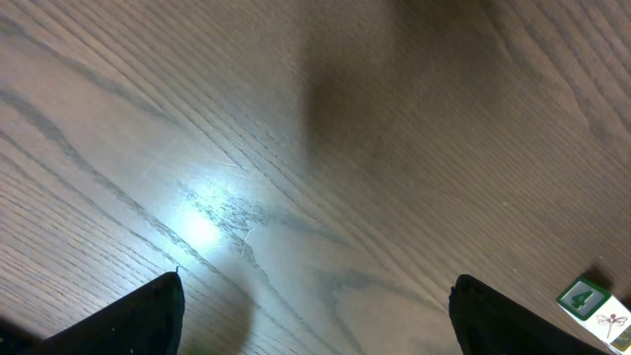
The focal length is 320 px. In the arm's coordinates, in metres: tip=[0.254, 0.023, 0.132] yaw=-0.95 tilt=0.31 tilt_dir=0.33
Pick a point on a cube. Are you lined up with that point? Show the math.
Cube: pixel (595, 309)
Going straight down, the gripper lands at: (298, 193)
Offset right in the image ≈ 0.224 m
Offset up in the image ≈ -0.086 m
Image right, in the arm's axes = (cos(yaw), sin(yaw)) = (cos(-0.95), sin(-0.95)) = (0.582, -0.813)
Image up, in the arm's axes = (-sin(yaw), cos(yaw)) = (0.813, 0.582)
Move = offset right × image right + offset up × image up = 0.224 × (0.582, -0.813) + (-0.086) × (0.813, 0.582) = (0.060, -0.232) m
New position = tip + move = (0.254, 0.023) + (0.060, -0.232) = (0.314, -0.209) m
Length of the move = √(0.060² + (-0.232)²) = 0.240 m
Lined up (within 0.02 m)? 0.240 ≥ 0.02, so no
